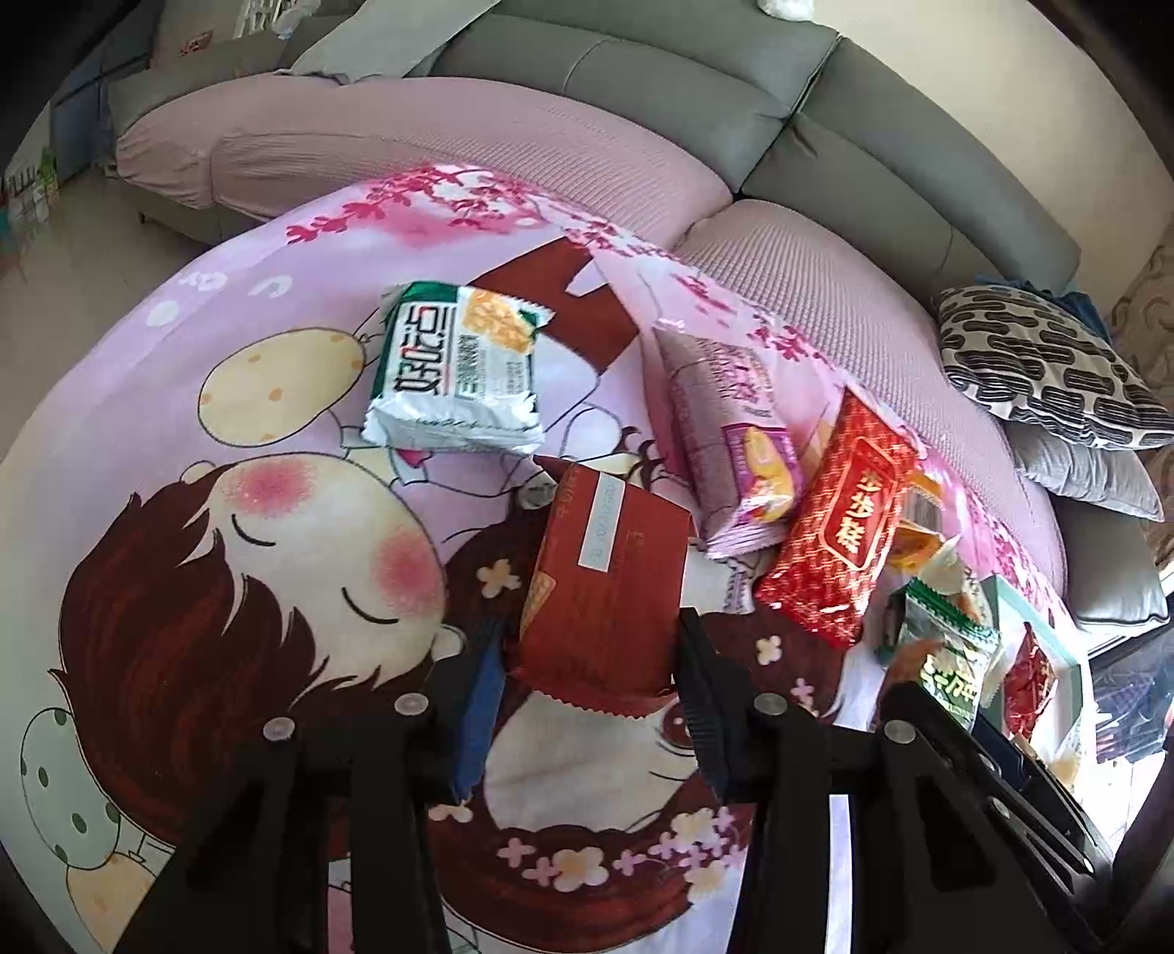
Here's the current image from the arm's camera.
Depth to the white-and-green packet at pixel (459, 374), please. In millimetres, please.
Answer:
134 mm
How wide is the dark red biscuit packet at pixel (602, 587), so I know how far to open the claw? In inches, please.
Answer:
1.5 in
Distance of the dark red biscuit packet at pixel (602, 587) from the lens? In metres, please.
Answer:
0.114 m
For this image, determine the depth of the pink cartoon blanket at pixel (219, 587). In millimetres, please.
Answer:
102 mm
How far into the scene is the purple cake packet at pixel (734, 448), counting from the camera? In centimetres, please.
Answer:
16.8 cm
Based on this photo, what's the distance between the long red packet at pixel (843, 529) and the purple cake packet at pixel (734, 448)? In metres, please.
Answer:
0.066 m
